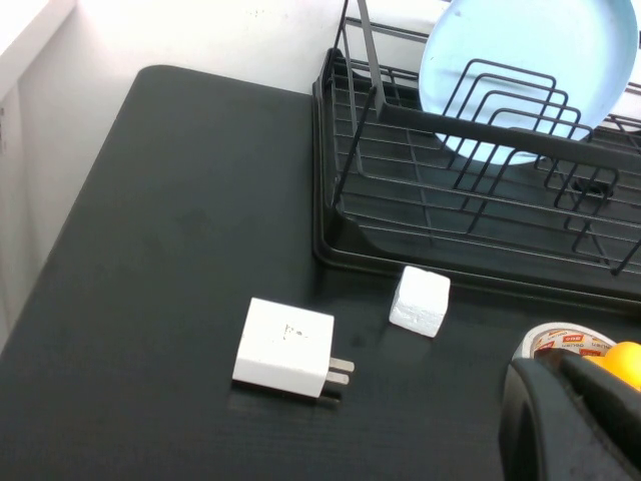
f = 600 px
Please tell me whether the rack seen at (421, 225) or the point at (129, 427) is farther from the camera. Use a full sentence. Depth comparison of the rack seen at (421, 225) and the point at (129, 427): the farther is the rack seen at (421, 225).
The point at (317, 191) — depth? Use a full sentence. Seen from the camera, the point at (317, 191) lies at a depth of 52.2 cm.
